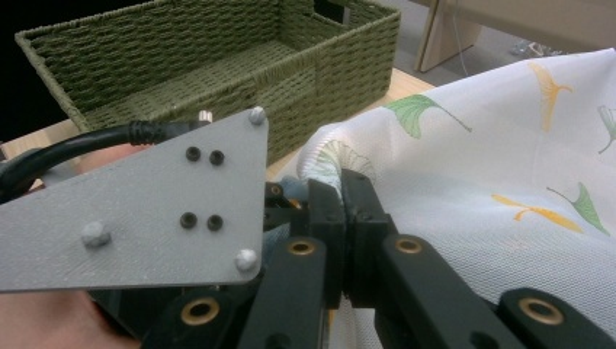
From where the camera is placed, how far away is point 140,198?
7.2cm

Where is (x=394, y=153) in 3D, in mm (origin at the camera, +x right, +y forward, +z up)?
(50, 180, 13)

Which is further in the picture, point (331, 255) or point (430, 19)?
point (430, 19)

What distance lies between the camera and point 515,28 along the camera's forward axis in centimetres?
149.8

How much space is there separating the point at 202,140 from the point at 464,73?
2236 millimetres

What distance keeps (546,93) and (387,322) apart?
21.5cm

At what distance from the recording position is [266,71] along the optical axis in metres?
0.299

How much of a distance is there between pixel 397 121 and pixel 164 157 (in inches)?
5.49

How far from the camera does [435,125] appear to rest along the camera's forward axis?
0.627 ft

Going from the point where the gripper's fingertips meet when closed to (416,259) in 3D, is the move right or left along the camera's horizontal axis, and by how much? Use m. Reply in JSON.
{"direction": "right", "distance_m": 0.019}

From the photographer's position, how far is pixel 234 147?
86 mm

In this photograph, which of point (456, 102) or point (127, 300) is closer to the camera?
point (127, 300)

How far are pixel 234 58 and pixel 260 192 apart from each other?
0.519m

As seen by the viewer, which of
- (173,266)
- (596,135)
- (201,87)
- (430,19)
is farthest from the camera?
(430,19)

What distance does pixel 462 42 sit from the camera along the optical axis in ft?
6.868

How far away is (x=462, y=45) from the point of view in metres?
2.105

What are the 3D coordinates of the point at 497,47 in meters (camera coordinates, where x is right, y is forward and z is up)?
(1.392, 2.277, 0.934)

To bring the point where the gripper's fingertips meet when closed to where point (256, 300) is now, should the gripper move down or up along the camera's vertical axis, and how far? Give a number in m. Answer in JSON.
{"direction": "down", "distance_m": 0.018}

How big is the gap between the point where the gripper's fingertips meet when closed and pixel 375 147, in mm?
71

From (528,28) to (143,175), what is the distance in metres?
1.869

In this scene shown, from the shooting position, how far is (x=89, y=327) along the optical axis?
9.5cm

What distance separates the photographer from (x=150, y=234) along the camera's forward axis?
0.233 ft

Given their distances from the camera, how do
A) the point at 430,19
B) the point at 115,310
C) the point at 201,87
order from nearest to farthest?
the point at 115,310
the point at 201,87
the point at 430,19

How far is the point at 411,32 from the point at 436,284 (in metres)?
2.478

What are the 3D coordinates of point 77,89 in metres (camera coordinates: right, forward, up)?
(-0.309, 0.422, 0.116)

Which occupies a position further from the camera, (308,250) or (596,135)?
(596,135)

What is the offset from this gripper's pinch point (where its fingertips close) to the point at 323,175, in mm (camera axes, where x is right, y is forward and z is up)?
(-2, 21, 8)
